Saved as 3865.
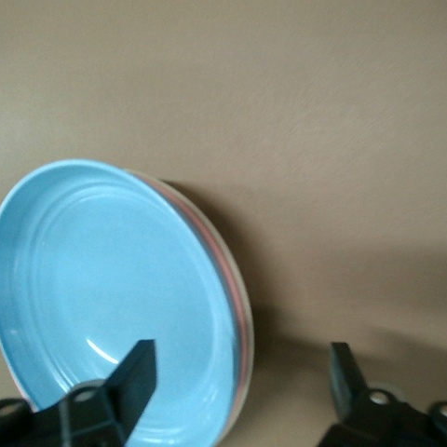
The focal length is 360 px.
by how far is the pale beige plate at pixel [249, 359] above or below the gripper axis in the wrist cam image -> down by 1.7 cm
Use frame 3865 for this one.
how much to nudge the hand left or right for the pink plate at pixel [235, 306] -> left by 0.7 cm
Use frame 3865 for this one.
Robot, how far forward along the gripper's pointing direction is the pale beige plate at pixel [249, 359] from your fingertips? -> ~2.9 cm
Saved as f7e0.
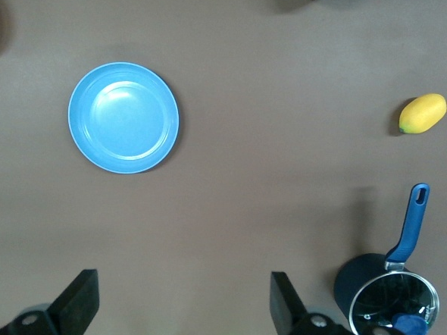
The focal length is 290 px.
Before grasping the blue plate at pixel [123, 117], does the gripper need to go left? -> yes
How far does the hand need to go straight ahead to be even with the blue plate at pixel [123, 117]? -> ~40.1 cm
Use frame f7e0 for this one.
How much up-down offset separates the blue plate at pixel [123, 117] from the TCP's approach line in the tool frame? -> up by 11.5 cm
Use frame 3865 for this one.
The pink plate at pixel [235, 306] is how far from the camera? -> ~18.6 cm
